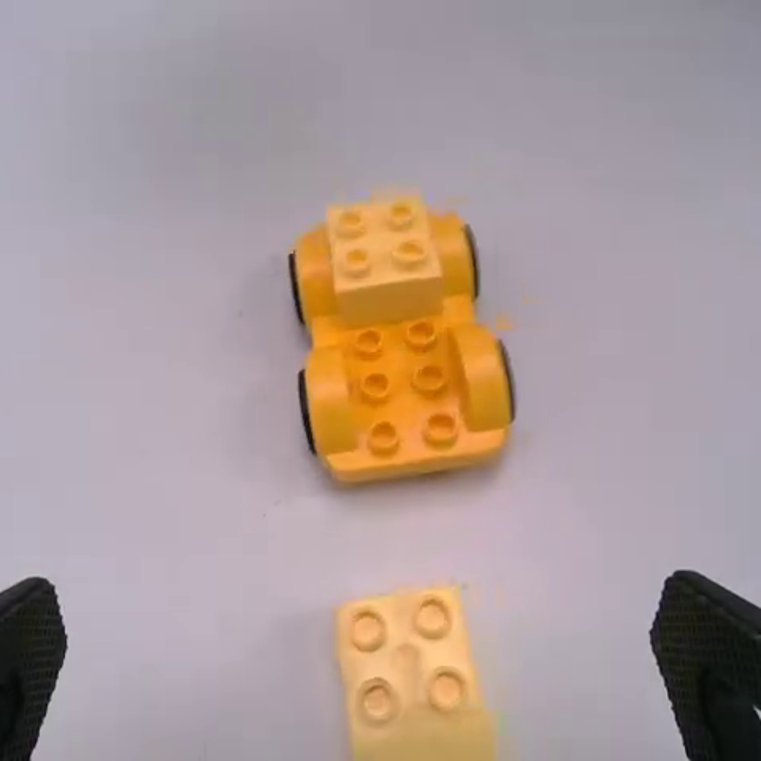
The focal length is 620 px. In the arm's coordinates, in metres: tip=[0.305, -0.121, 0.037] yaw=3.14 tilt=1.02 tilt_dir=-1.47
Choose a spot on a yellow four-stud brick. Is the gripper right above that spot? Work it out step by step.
Yellow four-stud brick: at (414, 728)
Spot straight below the gripper: (404, 666)
Gap right in the image ≈ 0.002 m
Gap up in the image ≈ -0.013 m
Image right, in the arm's axes = (cos(yaw), sin(yaw)) = (cos(3.14), sin(3.14)) = (-1.000, 0.002)
Image up, in the arm's axes = (-sin(yaw), cos(yaw)) = (-0.002, -1.000)
Move = gap right × image right + gap up × image up = 0.002 × (-1.000, 0.002) + (-0.013) × (-0.002, -1.000) = (-0.002, 0.013) m
Goal = tip + move = (0.305, -0.121) + (-0.002, 0.013) = (0.303, -0.108) m
Distance to move = √((-0.002)² + 0.013²) = 0.013 m
Lined up (within 0.02 m)? 0.013 < 0.02, so yes
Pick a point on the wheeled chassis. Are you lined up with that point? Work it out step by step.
Wheeled chassis: at (403, 363)
Spot straight below the gripper: (404, 666)
Gap right in the image ≈ 0.004 m
Gap up in the image ≈ 0.081 m
Image right, in the arm's axes = (cos(yaw), sin(yaw)) = (cos(3.14), sin(3.14)) = (-1.000, 0.002)
Image up, in the arm's axes = (-sin(yaw), cos(yaw)) = (-0.002, -1.000)
Move = gap right × image right + gap up × image up = 0.004 × (-1.000, 0.002) + 0.081 × (-0.002, -1.000) = (-0.004, -0.081) m
Goal = tip + move = (0.305, -0.121) + (-0.004, -0.081) = (0.301, -0.202) m
Distance to move = √((-0.004)² + (-0.081)²) = 0.081 m
Lined up (within 0.02 m)? 0.081 ≥ 0.02, so no
